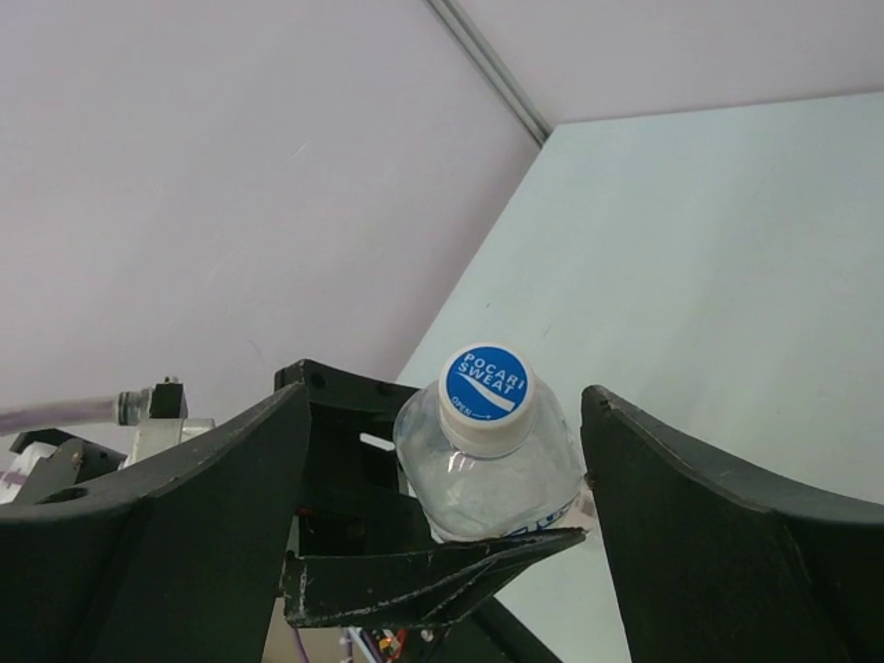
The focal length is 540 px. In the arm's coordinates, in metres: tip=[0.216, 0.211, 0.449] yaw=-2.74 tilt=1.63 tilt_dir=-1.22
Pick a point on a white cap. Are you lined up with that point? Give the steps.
White cap: pixel (486, 383)
Where the gripper would land if lowered vertically: (465, 412)
Offset right in the picture ≈ 0.007 m
Offset up in the picture ≈ 0.008 m
Picture right, in the arm's axes = (cos(yaw), sin(yaw)) = (cos(-2.74), sin(-2.74)) = (-0.920, -0.391)
Picture up, in the arm's axes = (-sin(yaw), cos(yaw)) = (0.391, -0.920)
Move = offset right × picture right + offset up × picture up = 0.007 × (-0.920, -0.391) + 0.008 × (0.391, -0.920) = (-0.003, -0.010) m
Goal = tip + move = (0.216, 0.211) + (-0.003, -0.010) = (0.213, 0.201) m
Distance to move = √((-0.003)² + (-0.010)²) = 0.010 m
Lined up (within 0.02 m)? 0.010 < 0.02, so yes
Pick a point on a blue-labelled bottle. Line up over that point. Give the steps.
Blue-labelled bottle: pixel (486, 449)
Where the gripper would land if lowered vertically: (465, 412)
Offset right in the picture ≈ -0.007 m (measured parallel to the ground, though from here the point appears right of the landing spot)
Offset up in the picture ≈ 0.000 m
Picture right, in the arm's axes = (cos(yaw), sin(yaw)) = (cos(-2.74), sin(-2.74)) = (-0.920, -0.391)
Picture up, in the arm's axes = (-sin(yaw), cos(yaw)) = (0.391, -0.920)
Move = offset right × picture right + offset up × picture up = -0.007 × (-0.920, -0.391) + 0.000 × (0.391, -0.920) = (0.006, 0.003) m
Goal = tip + move = (0.216, 0.211) + (0.006, 0.003) = (0.222, 0.214) m
Distance to move = √(0.006² + 0.003²) = 0.007 m
Lined up before moving (within 0.02 m)? 0.007 < 0.02, so yes
